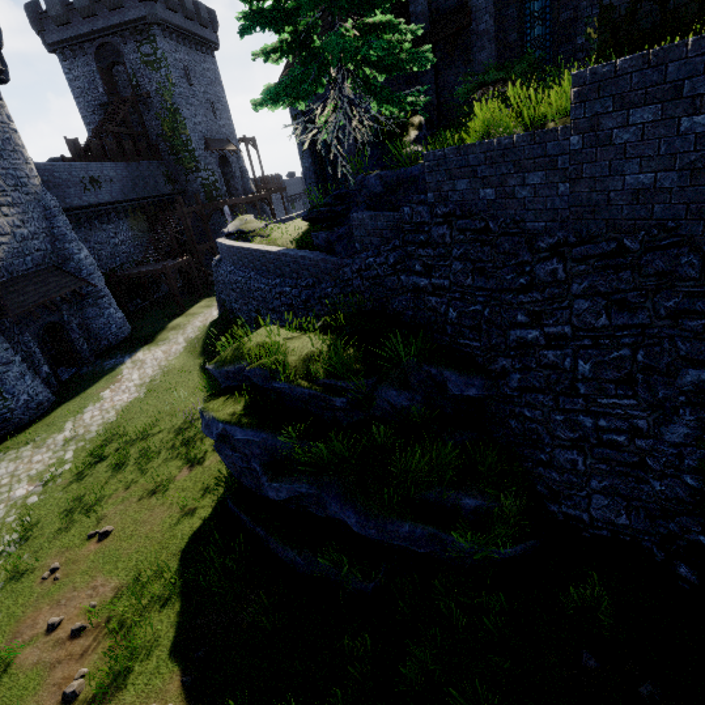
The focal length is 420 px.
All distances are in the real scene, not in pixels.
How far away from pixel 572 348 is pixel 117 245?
3307cm

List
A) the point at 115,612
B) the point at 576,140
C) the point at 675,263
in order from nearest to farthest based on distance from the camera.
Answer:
the point at 675,263, the point at 576,140, the point at 115,612

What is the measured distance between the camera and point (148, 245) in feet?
104

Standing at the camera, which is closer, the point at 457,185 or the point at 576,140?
the point at 576,140

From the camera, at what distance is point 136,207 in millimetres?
33325

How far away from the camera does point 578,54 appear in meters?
11.5

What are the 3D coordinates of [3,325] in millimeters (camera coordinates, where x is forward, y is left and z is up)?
(19009, 15055, 1188)

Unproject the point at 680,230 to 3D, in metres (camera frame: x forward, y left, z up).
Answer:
(4.89, -4.02, 1.49)

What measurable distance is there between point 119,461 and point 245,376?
6.84 m

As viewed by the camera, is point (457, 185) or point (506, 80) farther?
point (506, 80)

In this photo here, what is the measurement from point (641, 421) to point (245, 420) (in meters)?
7.06

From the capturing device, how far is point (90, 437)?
51.8 ft

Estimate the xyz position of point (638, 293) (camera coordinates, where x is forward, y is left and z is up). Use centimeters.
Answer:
(544, -388, 79)

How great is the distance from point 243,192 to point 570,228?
151ft

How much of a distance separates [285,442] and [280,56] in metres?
10.3

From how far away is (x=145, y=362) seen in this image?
22.0 metres

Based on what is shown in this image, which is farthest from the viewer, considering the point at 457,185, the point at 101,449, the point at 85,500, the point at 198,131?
the point at 198,131

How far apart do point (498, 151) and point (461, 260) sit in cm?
201

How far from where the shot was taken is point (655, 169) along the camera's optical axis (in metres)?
4.88

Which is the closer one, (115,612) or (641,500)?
(641,500)

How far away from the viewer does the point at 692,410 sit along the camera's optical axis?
16.8 feet

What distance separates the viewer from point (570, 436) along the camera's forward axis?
657 cm

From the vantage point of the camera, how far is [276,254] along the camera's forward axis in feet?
52.5
